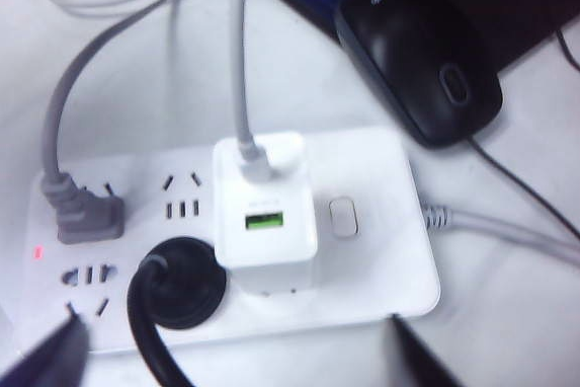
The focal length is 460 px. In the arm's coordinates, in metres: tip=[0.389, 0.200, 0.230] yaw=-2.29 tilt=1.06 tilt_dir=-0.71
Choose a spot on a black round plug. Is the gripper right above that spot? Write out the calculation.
Black round plug: at (177, 291)
Spot straight below the gripper: (265, 364)
Gap right in the image ≈ -0.035 m
Gap up in the image ≈ 0.024 m
Image right, in the arm's axes = (cos(yaw), sin(yaw)) = (cos(-2.29), sin(-2.29)) = (-0.659, -0.752)
Image up, in the arm's axes = (-sin(yaw), cos(yaw)) = (0.752, -0.659)
Move = gap right × image right + gap up × image up = -0.035 × (-0.659, -0.752) + 0.024 × (0.752, -0.659) = (0.041, 0.011) m
New position = tip + move = (0.389, 0.200) + (0.041, 0.011) = (0.430, 0.211) m
Distance to move = √(0.041² + 0.011²) = 0.042 m
Lined up (within 0.02 m)? 0.042 ≥ 0.02, so no
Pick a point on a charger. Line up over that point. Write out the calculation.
Charger: at (263, 225)
Spot straight below the gripper: (265, 364)
Gap right in the image ≈ 0.002 m
Gap up in the image ≈ 0.035 m
Image right, in the arm's axes = (cos(yaw), sin(yaw)) = (cos(-2.29), sin(-2.29)) = (-0.659, -0.752)
Image up, in the arm's axes = (-sin(yaw), cos(yaw)) = (0.752, -0.659)
Move = gap right × image right + gap up × image up = 0.002 × (-0.659, -0.752) + 0.035 × (0.752, -0.659) = (0.025, -0.025) m
New position = tip + move = (0.389, 0.200) + (0.025, -0.025) = (0.414, 0.175) m
Distance to move = √(0.025² + (-0.025)²) = 0.035 m
Lined up already (within 0.02 m)? 0.035 ≥ 0.02, so no
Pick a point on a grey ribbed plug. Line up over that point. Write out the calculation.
Grey ribbed plug: at (81, 211)
Spot straight below the gripper: (265, 364)
Gap right in the image ≈ -0.079 m
Gap up in the image ≈ 0.055 m
Image right, in the arm's axes = (cos(yaw), sin(yaw)) = (cos(-2.29), sin(-2.29)) = (-0.659, -0.752)
Image up, in the arm's axes = (-sin(yaw), cos(yaw)) = (0.752, -0.659)
Move = gap right × image right + gap up × image up = -0.079 × (-0.659, -0.752) + 0.055 × (0.752, -0.659) = (0.093, 0.023) m
New position = tip + move = (0.389, 0.200) + (0.093, 0.023) = (0.482, 0.223) m
Distance to move = √(0.093² + 0.023²) = 0.096 m
Lined up already (within 0.02 m)? 0.096 ≥ 0.02, so no
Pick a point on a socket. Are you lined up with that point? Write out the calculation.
Socket: at (375, 195)
Spot straight below the gripper: (265, 364)
Gap right in the image ≈ 0.051 m
Gap up in the image ≈ 0.072 m
Image right, in the arm's axes = (cos(yaw), sin(yaw)) = (cos(-2.29), sin(-2.29)) = (-0.659, -0.752)
Image up, in the arm's axes = (-sin(yaw), cos(yaw)) = (0.752, -0.659)
Move = gap right × image right + gap up × image up = 0.051 × (-0.659, -0.752) + 0.072 × (0.752, -0.659) = (0.021, -0.086) m
New position = tip + move = (0.389, 0.200) + (0.021, -0.086) = (0.410, 0.114) m
Distance to move = √(0.021² + (-0.086)²) = 0.089 m
Lined up (within 0.02 m)? 0.089 ≥ 0.02, so no
